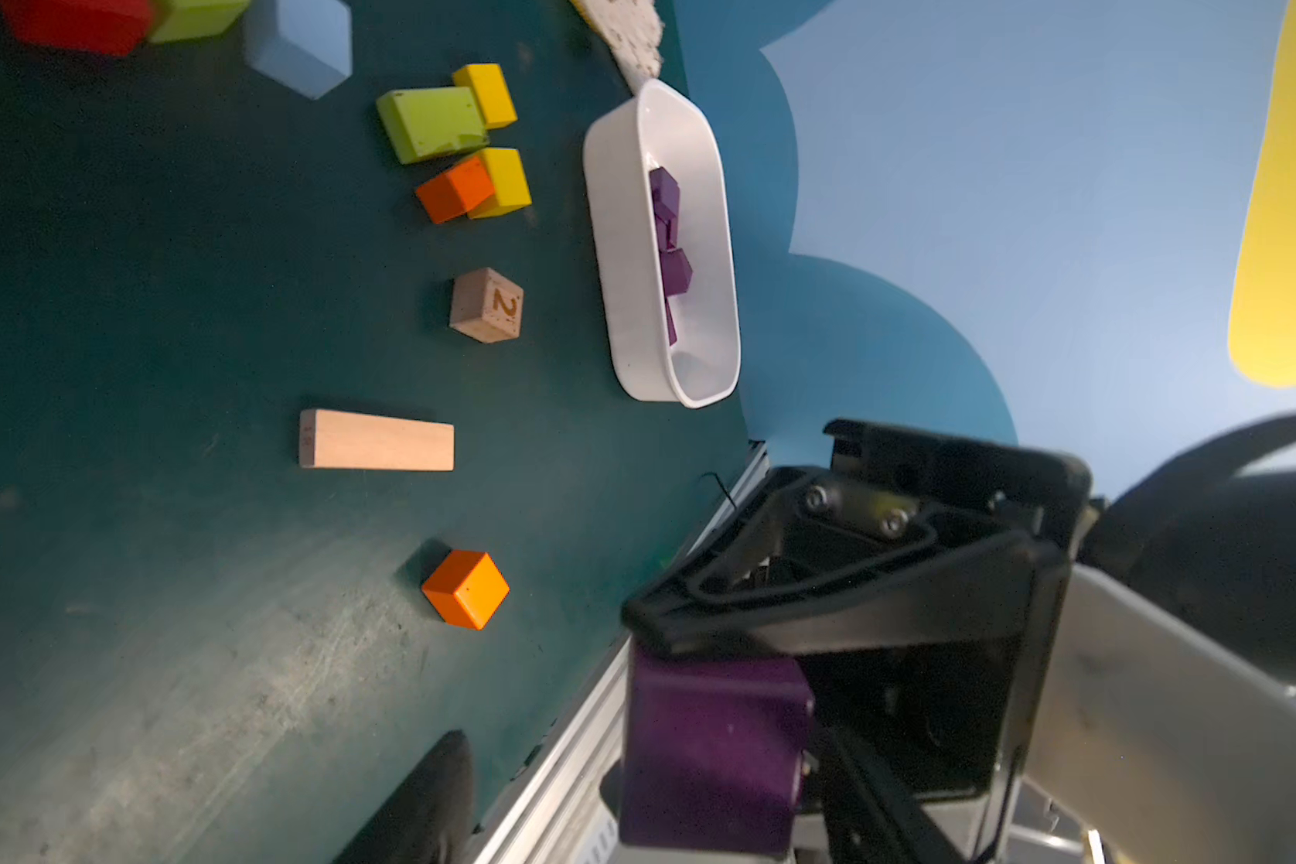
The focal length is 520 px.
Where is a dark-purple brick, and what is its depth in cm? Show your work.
Position in the image: (715, 749)
Endpoints: (625, 748), (804, 759)
Apparent size = sqrt((804 - 625)**2 + (759 - 748)**2) = 179 px
Real size ~ 3.2 cm
Distance from the camera = focal length * real size / apparent size = 520 * 3.2 / 179 = 9.3 cm
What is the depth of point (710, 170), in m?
0.507
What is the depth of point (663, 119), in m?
0.451
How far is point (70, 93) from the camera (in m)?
0.179
